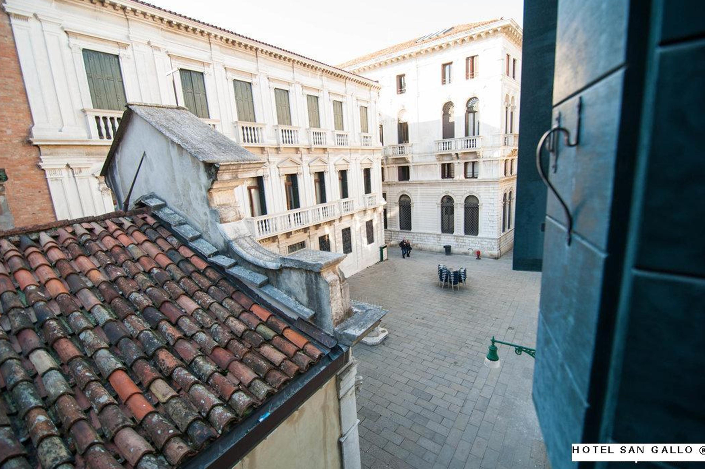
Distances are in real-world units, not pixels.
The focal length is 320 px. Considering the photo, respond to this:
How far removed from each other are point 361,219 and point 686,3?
698 inches

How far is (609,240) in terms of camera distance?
1260 millimetres

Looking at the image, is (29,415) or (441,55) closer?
(29,415)

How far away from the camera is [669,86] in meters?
1.00

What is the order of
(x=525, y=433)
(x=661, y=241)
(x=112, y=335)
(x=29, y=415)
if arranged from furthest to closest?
1. (x=525, y=433)
2. (x=112, y=335)
3. (x=29, y=415)
4. (x=661, y=241)

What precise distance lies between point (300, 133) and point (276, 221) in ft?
14.2

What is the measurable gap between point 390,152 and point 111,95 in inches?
631

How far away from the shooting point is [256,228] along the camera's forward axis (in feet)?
43.1

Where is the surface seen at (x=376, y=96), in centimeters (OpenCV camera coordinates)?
(144, -831, 1954)

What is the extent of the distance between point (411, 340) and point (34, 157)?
39.7 ft

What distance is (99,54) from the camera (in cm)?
966

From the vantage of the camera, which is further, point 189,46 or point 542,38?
point 189,46

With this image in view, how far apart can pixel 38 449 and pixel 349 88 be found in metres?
18.1

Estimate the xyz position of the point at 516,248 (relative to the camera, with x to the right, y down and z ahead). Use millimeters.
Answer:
(1596, 137, 3153)

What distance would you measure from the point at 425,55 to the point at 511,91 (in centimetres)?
566

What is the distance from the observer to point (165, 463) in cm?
228

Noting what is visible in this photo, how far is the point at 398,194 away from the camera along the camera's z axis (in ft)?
75.3

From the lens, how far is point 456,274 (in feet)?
49.1

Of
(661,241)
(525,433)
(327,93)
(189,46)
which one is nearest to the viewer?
(661,241)

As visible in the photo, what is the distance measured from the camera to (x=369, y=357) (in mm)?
10013

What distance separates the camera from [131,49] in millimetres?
10107

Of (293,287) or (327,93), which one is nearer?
(293,287)

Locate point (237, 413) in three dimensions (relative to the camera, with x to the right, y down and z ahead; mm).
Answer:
(-957, 1489, 2703)
